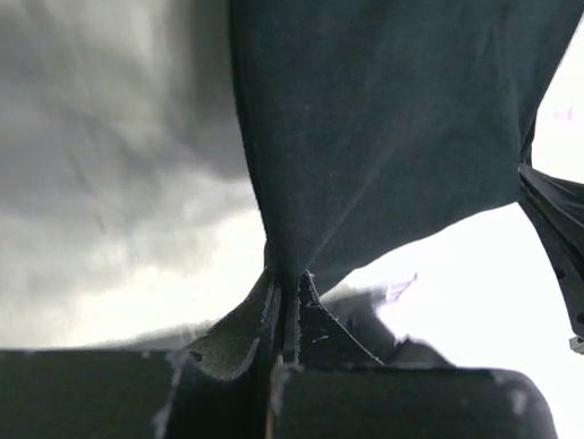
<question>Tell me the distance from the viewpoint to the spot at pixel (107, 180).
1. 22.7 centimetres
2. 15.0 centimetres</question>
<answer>2</answer>
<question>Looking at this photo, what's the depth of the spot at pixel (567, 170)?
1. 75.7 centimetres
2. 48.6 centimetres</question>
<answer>1</answer>
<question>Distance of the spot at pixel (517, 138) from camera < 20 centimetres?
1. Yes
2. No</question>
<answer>2</answer>
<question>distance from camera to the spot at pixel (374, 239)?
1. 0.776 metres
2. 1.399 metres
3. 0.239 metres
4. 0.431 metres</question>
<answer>3</answer>
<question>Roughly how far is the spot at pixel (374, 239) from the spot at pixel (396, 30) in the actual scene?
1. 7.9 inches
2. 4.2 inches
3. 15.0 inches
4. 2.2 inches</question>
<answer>2</answer>
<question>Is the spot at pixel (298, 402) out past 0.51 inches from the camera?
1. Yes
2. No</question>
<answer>1</answer>
